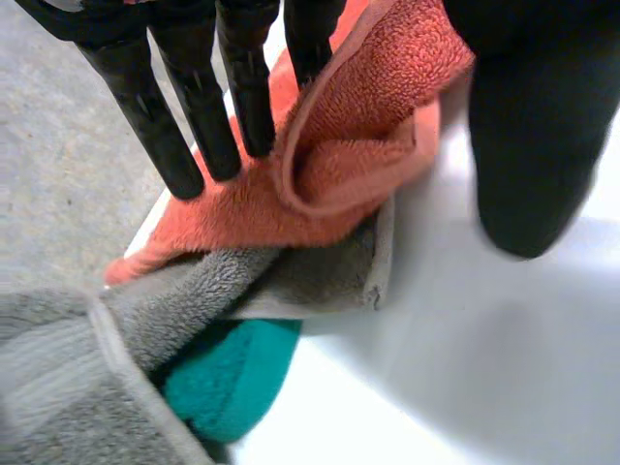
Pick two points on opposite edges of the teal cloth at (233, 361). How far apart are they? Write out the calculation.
Physical size ≈ 4.3 cm
Endpoints: (206, 329), (270, 404)
Size in the image = sqrt((270 - 206)^2 + (404 - 329)^2) = 99 px
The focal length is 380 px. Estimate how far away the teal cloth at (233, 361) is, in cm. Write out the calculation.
Depth = focal length * physical size / size in the image = 380 * 4.3 / 99 = 16.5 cm
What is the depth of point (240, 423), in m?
0.156
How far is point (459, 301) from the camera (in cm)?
12.5
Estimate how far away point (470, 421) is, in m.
0.104
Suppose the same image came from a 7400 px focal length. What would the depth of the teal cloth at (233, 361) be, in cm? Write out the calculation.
Depth = focal length * physical size / size in the image = 7400 * 4.3 / 99 = 321.4 cm
